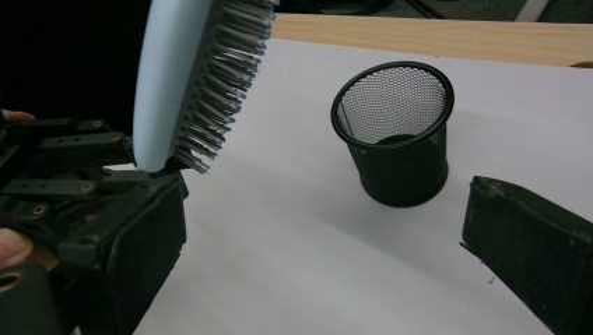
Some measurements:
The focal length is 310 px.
1. Is the cup seen at 396,131 less than 0.46 m out from the lens? Yes or no?
yes
2. For this photo, is the brush bristles seen at 210,84 or point 326,109 closer to the camera? Reply in plain English.
Of the two, the brush bristles seen at 210,84 and point 326,109, the one nearest the camera is the brush bristles seen at 210,84.
3. How far off is point 113,183 from whoever took this picture? Reply in plain English.
The depth of point 113,183 is 0.157 m.
4. Judging from the image, how far is the cup seen at 396,131 from the brush bristles seen at 210,84? Reply in plain English.
As the crow flies, the cup seen at 396,131 to the brush bristles seen at 210,84 is 0.235 m.
5. How far back from the lens is point 589,165? Reply in plain English.
The estimated depth of point 589,165 from the camera is 0.243 m.
